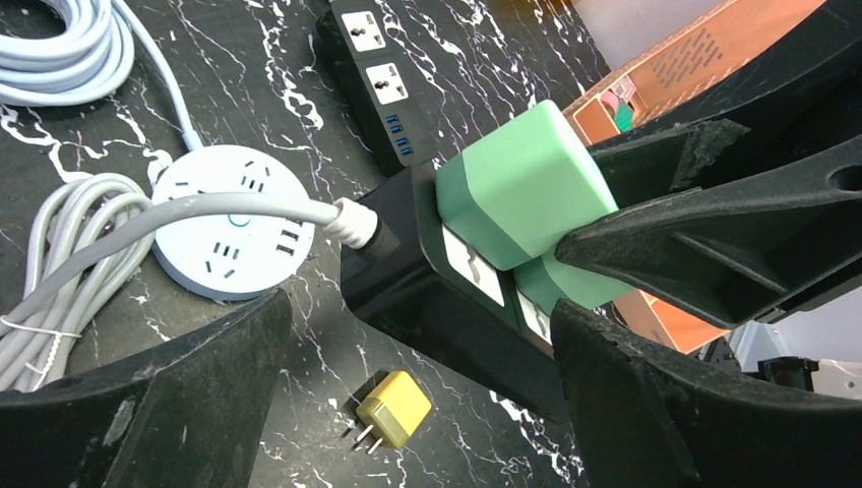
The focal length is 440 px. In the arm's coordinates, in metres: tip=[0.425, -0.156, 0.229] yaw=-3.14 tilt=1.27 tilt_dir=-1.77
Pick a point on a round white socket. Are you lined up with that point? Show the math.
Round white socket: at (229, 254)
Going straight down, the gripper lands at: (416, 300)
Gap right in the picture ≈ -0.036 m
Gap up in the picture ≈ 0.060 m
Picture right, in the arm's axes = (cos(yaw), sin(yaw)) = (cos(-3.14), sin(-3.14)) = (-1.000, -0.002)
Picture up, in the arm's axes = (-sin(yaw), cos(yaw)) = (0.002, -1.000)
Move = gap right · picture right + gap up · picture up = -0.036 · (-1.000, -0.002) + 0.060 · (0.002, -1.000) = (0.036, -0.060) m
Target = tip + move = (0.425, -0.156) + (0.036, -0.060) = (0.461, -0.216) m
Length of the move = √(0.036² + (-0.060)²) = 0.070 m
Lined up (within 0.02 m)? 0.070 ≥ 0.02, so no
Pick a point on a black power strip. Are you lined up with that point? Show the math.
Black power strip: at (378, 76)
Going straight down, the gripper lands at: (416, 300)
Gap right in the picture ≈ 0.060 m (measured parallel to the ground, though from here the point appears left of the landing spot)
Gap up in the picture ≈ 0.240 m
Picture right, in the arm's axes = (cos(yaw), sin(yaw)) = (cos(-3.14), sin(-3.14)) = (-1.000, -0.002)
Picture up, in the arm's axes = (-sin(yaw), cos(yaw)) = (0.002, -1.000)
Move = gap right · picture right + gap up · picture up = 0.060 · (-1.000, -0.002) + 0.240 · (0.002, -1.000) = (-0.060, -0.240) m
Target = tip + move = (0.425, -0.156) + (-0.060, -0.240) = (0.365, -0.396) m
Length of the move = √((-0.060)² + (-0.240)²) = 0.247 m
Lined up (within 0.02 m)? 0.247 ≥ 0.02, so no
